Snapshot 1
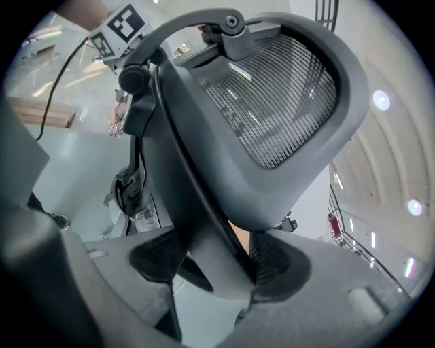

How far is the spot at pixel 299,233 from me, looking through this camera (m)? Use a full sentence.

The z-distance from the camera to the spot at pixel 299,233 is 2.56 m.

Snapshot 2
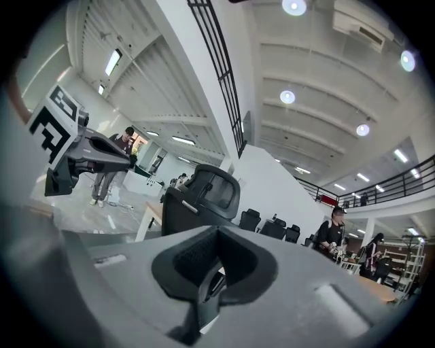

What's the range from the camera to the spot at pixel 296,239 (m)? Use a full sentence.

The spot at pixel 296,239 is at a depth of 2.12 m.

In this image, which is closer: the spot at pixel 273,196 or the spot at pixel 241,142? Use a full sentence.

Of the spot at pixel 273,196 and the spot at pixel 241,142, the one in front from the camera's view is the spot at pixel 273,196.

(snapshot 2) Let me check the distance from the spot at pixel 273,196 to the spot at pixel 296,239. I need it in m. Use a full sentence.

In the real scene, the spot at pixel 273,196 and the spot at pixel 296,239 are separated by 1.56 m, point to point.

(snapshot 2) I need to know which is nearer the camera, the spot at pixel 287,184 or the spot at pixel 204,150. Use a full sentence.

Of the two, the spot at pixel 287,184 and the spot at pixel 204,150, the one nearest the camera is the spot at pixel 287,184.

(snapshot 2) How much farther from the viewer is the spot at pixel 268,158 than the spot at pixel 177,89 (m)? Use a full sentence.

The offset in depth of the spot at pixel 268,158 relative to the spot at pixel 177,89 is 2.17 m.

